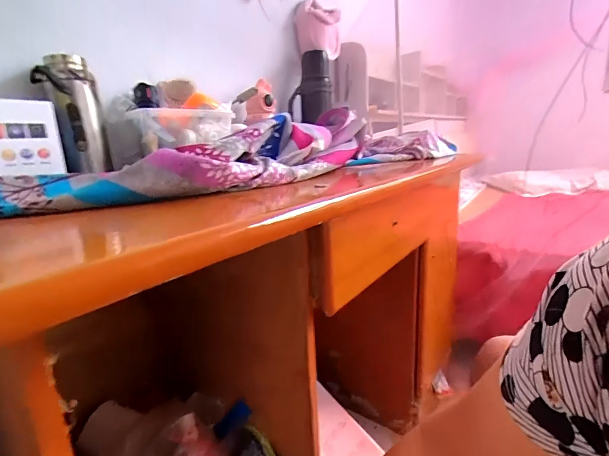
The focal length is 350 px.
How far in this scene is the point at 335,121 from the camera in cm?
75.4

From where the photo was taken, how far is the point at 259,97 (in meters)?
0.874

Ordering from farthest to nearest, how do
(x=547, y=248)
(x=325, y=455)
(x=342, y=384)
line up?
1. (x=547, y=248)
2. (x=342, y=384)
3. (x=325, y=455)

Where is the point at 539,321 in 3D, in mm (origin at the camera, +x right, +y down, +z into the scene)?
(156, 62, 236)

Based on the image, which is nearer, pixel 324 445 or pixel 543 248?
pixel 324 445

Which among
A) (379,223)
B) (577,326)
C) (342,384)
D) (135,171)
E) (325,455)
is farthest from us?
(342,384)

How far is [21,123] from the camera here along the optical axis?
1.490 ft

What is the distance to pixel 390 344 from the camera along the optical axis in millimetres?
1047

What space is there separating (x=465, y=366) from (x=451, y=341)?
8.2 centimetres

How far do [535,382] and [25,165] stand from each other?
608mm

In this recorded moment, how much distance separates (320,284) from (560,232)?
174.7 cm

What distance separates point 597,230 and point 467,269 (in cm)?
116.4

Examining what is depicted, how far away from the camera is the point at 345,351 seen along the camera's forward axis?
102.6cm

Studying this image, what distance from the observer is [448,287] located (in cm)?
106.0

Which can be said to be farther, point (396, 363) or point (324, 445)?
point (396, 363)

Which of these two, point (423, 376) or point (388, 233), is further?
point (423, 376)

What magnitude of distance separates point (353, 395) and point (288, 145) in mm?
828

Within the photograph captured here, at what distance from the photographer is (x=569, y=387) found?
0.680ft

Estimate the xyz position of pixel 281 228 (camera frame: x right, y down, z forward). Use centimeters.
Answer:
(-2.1, 0.0, 30.4)

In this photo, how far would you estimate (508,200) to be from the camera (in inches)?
69.10

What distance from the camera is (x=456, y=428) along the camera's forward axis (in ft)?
0.959

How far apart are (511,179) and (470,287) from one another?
138.5cm

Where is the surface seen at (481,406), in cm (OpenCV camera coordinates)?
(14.3, 14.5, 28.8)
